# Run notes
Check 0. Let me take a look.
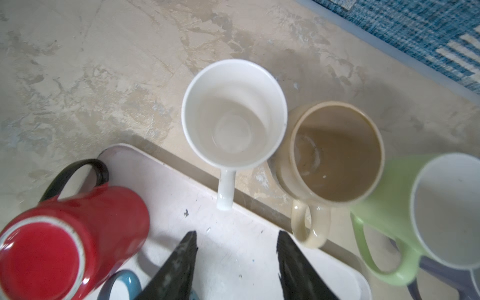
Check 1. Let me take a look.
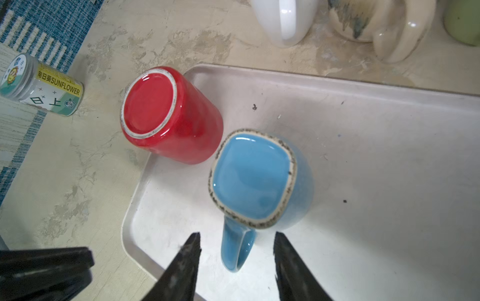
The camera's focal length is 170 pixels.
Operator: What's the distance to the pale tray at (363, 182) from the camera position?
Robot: 166 mm.
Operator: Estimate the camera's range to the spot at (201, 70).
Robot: 267 mm.
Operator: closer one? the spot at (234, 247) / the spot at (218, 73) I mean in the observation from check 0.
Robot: The spot at (218, 73).
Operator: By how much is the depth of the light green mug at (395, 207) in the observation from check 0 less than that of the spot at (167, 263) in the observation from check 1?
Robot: 75 mm.
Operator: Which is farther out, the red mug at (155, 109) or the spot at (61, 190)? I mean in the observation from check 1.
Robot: The spot at (61, 190).
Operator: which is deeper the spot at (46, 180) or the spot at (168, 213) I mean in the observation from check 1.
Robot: The spot at (46, 180).
